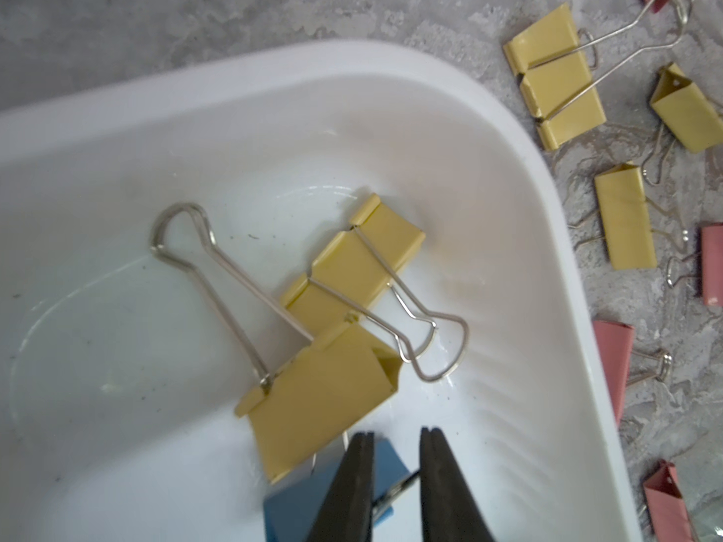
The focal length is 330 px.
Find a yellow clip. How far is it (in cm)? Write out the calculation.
Pixel: (680, 104)
Endpoints: (660, 78), (714, 145)
Apparent span = √((714 - 660)² + (145 - 78)²) = 86 px
True span ≈ 4.8 cm
Depth = focal length × true span / apparent span = 330 × 4.8 / 86 = 18.4 cm
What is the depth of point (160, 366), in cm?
10.2
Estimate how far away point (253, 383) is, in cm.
11.4
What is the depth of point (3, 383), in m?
0.09
